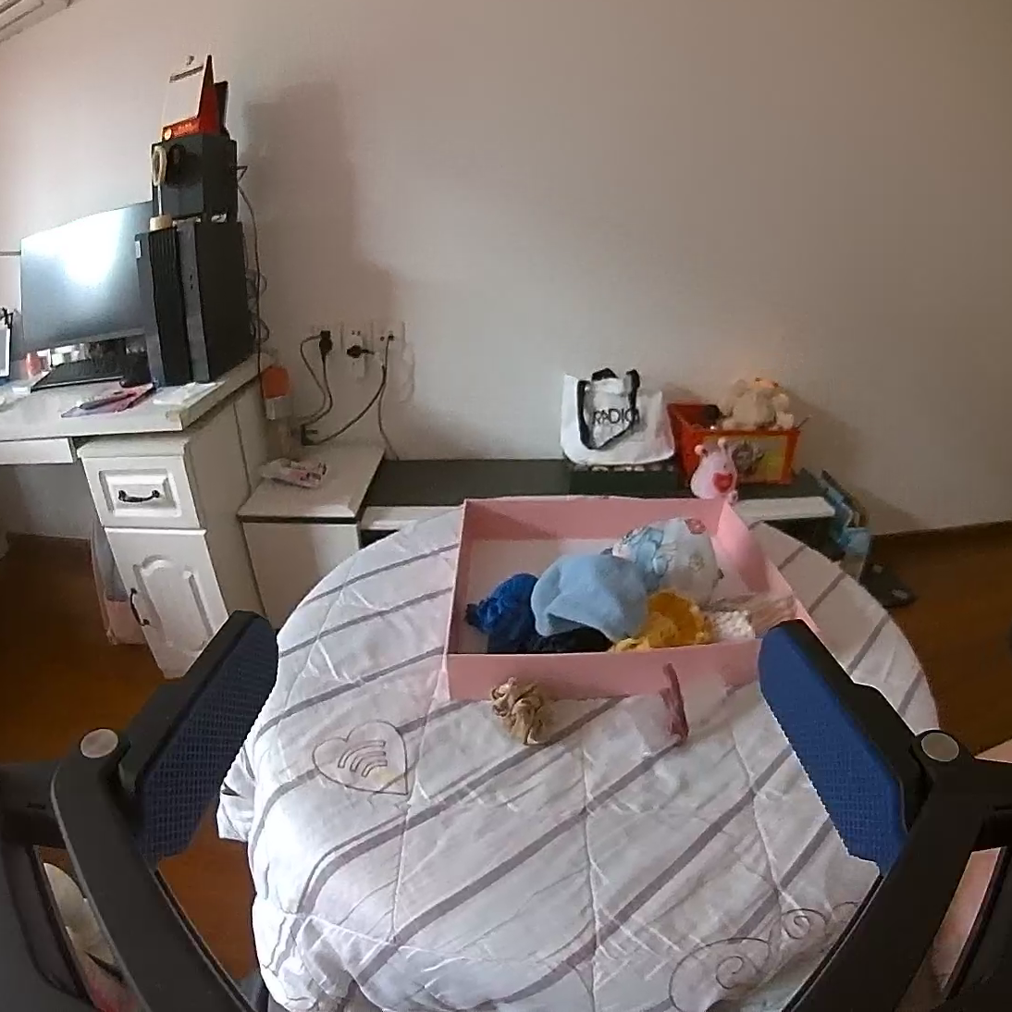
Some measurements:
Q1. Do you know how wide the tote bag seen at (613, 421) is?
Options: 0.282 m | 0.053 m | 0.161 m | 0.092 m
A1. 0.282 m

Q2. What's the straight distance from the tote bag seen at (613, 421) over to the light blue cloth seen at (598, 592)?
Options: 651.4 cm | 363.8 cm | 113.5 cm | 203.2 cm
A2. 113.5 cm

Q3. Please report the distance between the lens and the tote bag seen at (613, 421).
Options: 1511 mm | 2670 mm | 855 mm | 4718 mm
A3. 1511 mm

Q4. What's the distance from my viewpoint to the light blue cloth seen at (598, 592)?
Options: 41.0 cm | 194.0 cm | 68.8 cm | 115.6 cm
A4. 41.0 cm

